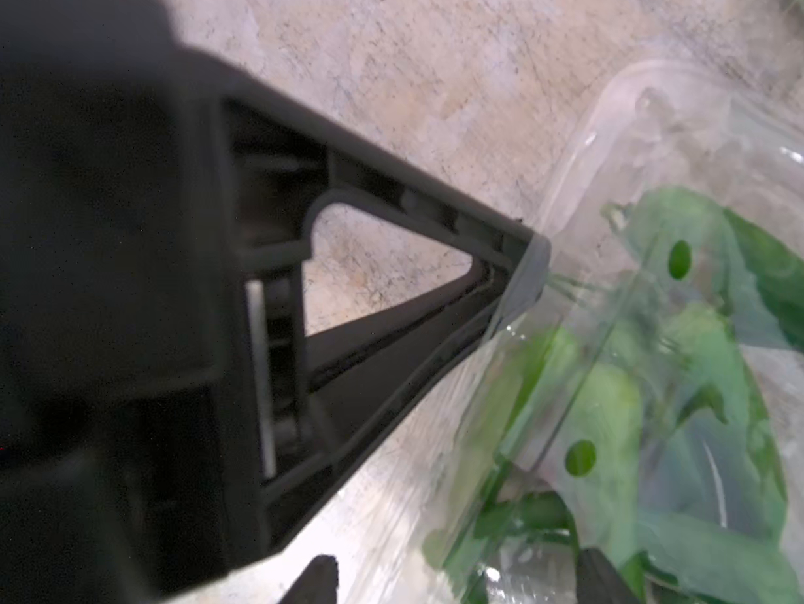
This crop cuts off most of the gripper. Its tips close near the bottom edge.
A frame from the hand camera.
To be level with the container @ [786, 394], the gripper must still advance 0.072 metres.
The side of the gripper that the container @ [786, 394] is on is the right.
